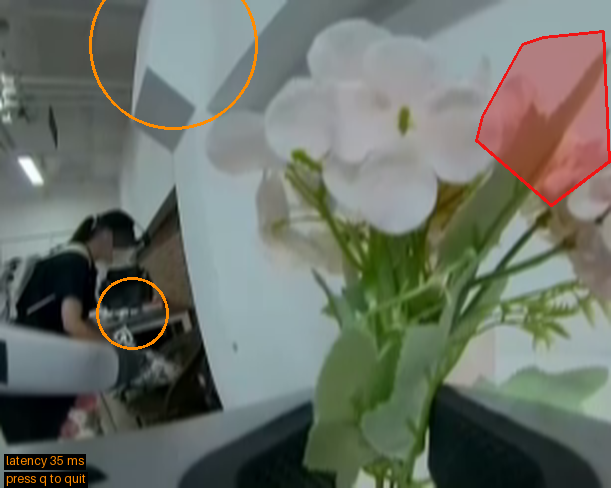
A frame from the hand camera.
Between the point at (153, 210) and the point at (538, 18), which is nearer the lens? point at (538, 18)
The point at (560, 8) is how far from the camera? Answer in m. 0.250
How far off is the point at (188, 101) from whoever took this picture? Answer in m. 0.912
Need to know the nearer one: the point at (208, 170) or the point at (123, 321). point at (208, 170)
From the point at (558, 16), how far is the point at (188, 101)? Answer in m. 0.979
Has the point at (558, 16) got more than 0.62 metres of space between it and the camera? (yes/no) No.
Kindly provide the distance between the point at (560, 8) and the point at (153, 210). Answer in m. 2.476
